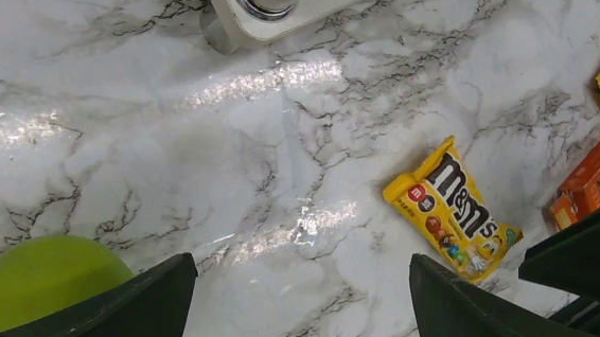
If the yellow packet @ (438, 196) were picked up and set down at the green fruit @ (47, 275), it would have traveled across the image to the left.
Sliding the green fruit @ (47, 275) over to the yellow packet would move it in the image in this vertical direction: up.
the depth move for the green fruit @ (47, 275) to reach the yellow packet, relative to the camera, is farther
